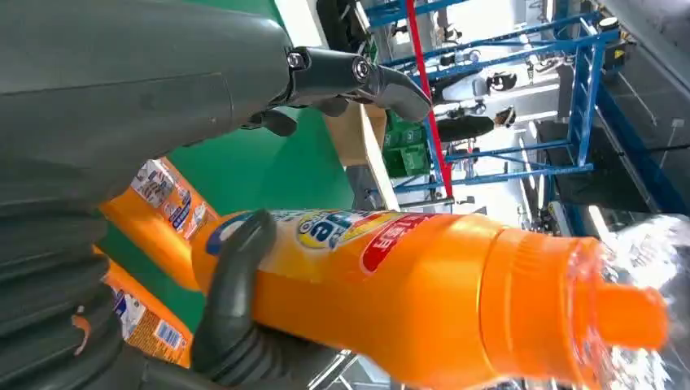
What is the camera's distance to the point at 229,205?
54.1cm

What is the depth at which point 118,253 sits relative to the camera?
355mm

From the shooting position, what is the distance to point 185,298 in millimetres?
435

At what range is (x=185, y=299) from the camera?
0.435m

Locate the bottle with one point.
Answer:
[424,284]

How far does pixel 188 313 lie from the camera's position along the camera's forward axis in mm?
436

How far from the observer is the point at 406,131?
2876 mm

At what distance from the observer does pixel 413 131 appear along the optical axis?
112.33 inches

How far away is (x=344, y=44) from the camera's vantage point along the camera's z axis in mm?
979
